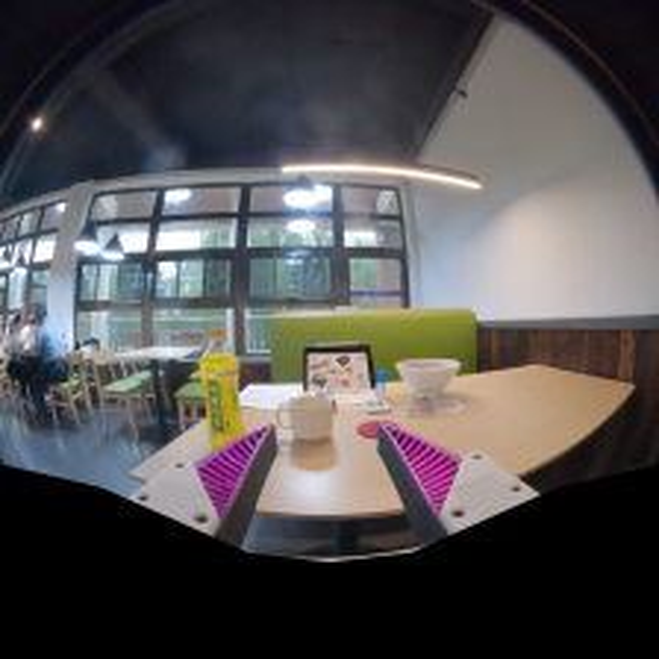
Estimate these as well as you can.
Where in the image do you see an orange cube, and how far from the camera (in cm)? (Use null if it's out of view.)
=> null
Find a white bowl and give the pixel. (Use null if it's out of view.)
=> (430, 378)
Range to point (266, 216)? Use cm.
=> 329 centimetres.
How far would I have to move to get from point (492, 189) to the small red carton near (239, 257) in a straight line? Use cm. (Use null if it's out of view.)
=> null
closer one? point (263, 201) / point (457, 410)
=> Point (457, 410) is nearer.
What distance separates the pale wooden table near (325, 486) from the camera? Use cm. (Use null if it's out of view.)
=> 31 centimetres or so.
